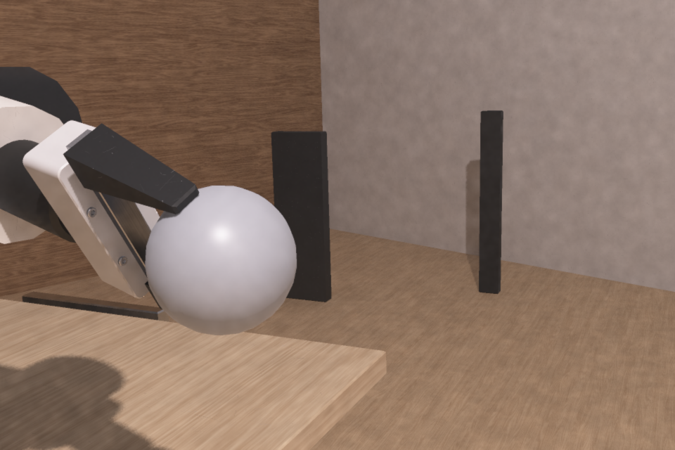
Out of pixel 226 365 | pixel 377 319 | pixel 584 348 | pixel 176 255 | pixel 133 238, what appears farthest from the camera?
pixel 377 319

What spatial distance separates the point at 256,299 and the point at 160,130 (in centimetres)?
365.3

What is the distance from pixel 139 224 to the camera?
14.87 inches

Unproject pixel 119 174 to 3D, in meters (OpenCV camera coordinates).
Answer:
(-0.094, -0.022, 0.324)

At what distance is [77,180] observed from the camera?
350 mm

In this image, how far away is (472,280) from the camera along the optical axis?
342.9cm

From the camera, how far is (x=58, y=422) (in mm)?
715

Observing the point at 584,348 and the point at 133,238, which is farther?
the point at 584,348

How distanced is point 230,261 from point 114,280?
121mm

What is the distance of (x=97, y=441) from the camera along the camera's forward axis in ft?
2.22

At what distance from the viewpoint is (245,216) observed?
31.4cm

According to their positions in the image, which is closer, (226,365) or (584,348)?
(226,365)

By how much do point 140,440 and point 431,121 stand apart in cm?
344.2

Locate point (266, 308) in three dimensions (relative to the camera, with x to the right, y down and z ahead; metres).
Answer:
(-0.030, 0.036, 0.321)

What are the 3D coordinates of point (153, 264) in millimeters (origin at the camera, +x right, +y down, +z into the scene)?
(-77, 17, 316)

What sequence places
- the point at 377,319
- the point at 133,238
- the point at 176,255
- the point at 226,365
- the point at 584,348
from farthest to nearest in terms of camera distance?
the point at 377,319
the point at 584,348
the point at 226,365
the point at 133,238
the point at 176,255

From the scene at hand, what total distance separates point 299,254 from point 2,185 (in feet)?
9.04

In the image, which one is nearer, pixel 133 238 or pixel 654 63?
pixel 133 238

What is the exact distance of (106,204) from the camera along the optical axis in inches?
14.16

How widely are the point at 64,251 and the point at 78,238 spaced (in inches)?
132.69

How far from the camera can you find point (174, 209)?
0.31 m

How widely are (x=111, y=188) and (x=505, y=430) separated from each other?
182.5 centimetres

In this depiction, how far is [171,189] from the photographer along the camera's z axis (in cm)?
31.7
